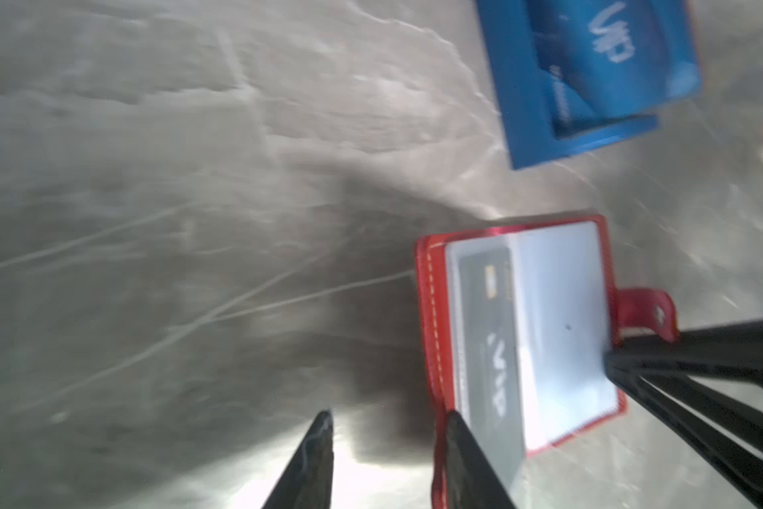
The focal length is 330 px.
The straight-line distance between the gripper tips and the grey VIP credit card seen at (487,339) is 0.051 m.
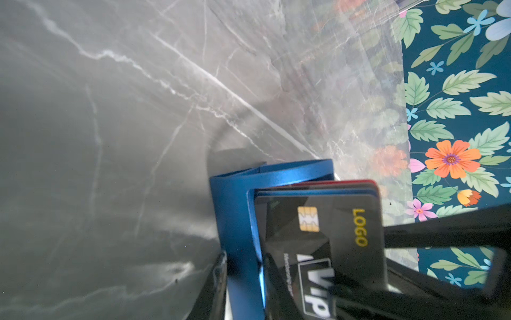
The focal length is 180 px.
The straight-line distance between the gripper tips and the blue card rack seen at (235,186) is 0.042 m.
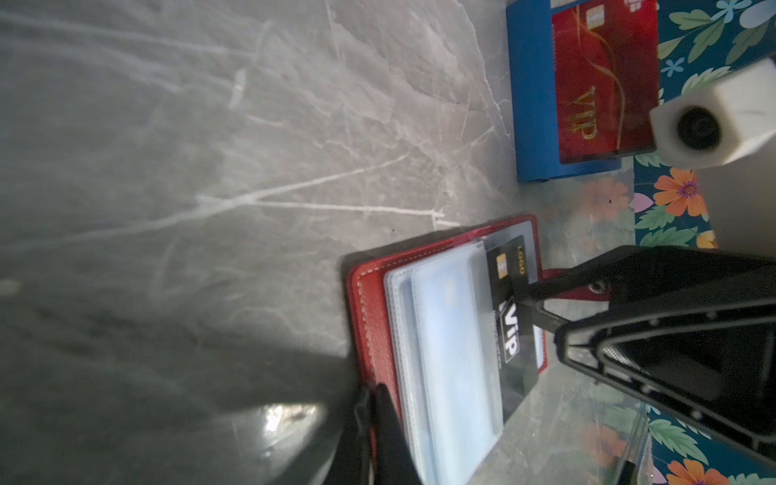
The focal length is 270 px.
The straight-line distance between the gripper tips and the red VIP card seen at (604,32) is 0.224 m.
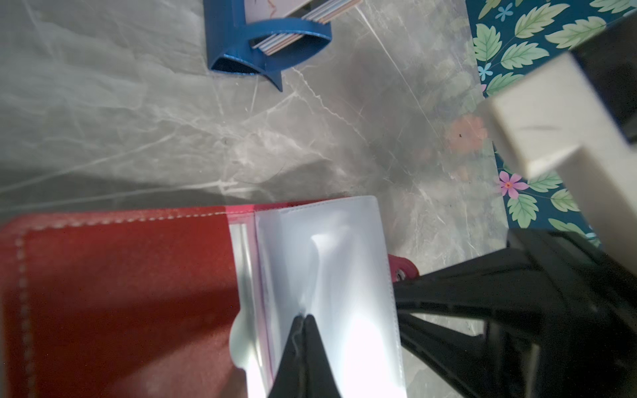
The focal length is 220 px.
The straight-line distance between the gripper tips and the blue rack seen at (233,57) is 0.119 m.
